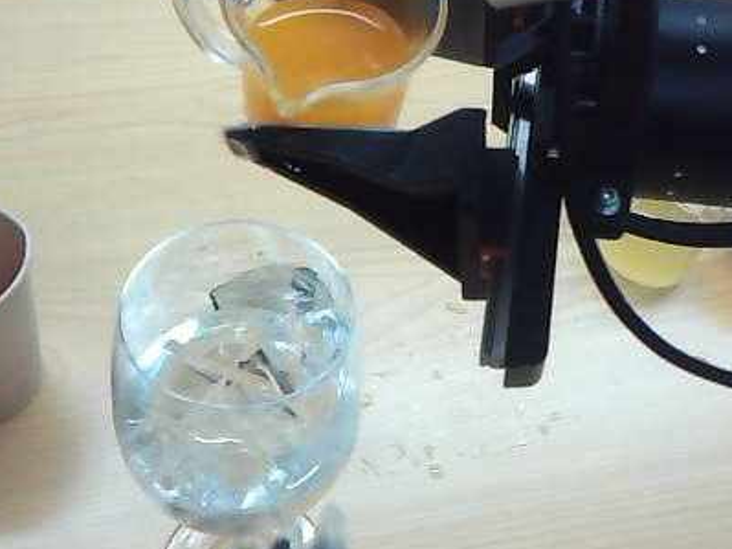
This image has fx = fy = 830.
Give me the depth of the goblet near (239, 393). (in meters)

about 0.253 meters

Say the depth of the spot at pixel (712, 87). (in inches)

about 8.2 inches

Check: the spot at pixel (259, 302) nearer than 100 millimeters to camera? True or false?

false

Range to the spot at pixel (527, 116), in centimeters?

about 22.1 centimeters

